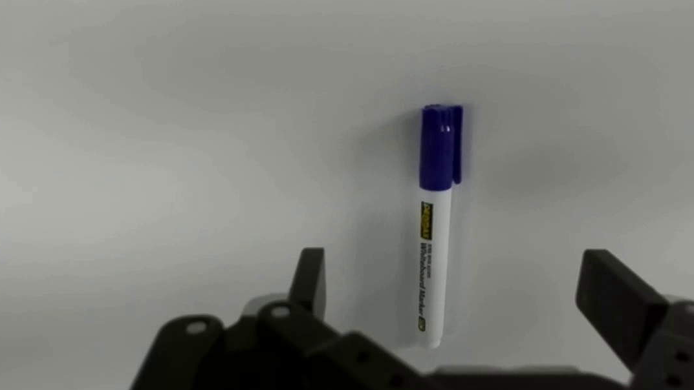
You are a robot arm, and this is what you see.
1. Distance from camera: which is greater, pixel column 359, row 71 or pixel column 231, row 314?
Pixel column 231, row 314
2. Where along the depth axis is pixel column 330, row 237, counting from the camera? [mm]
252 mm
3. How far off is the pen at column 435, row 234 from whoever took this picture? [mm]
231 mm
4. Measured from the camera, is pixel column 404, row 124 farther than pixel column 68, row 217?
Nope
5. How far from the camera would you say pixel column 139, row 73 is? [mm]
228 mm
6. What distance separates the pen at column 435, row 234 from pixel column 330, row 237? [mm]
56 mm
